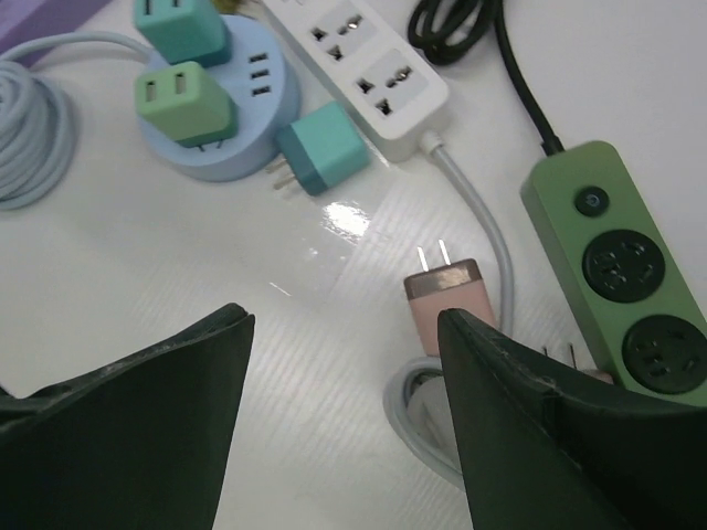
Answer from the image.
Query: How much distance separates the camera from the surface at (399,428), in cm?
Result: It's about 22.4 centimeters away.
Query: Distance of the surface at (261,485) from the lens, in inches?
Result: Roughly 10.1 inches.
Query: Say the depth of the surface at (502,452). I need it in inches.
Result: 3.5 inches.
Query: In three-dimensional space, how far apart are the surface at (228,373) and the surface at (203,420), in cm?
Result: roughly 2.1 centimeters
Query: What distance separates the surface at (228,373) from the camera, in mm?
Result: Roughly 124 millimeters.
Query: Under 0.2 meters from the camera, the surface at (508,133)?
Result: no
